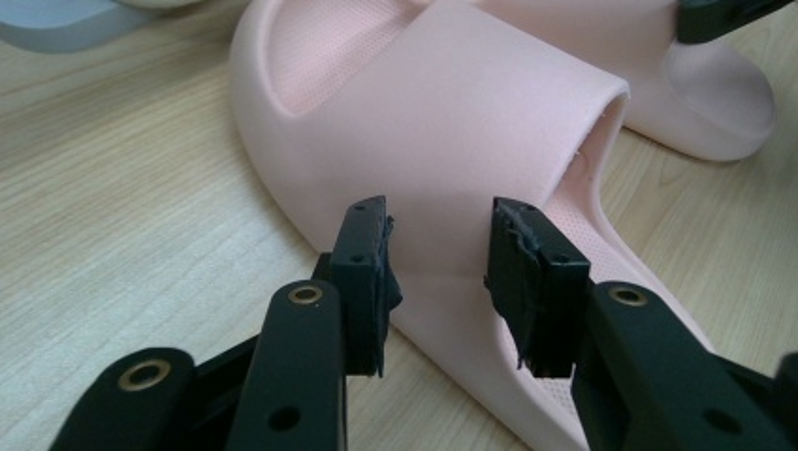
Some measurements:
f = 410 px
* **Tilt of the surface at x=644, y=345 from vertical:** 43 deg
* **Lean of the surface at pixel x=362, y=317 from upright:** 58 deg
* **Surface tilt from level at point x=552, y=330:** 48 deg
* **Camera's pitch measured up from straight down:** 28 deg
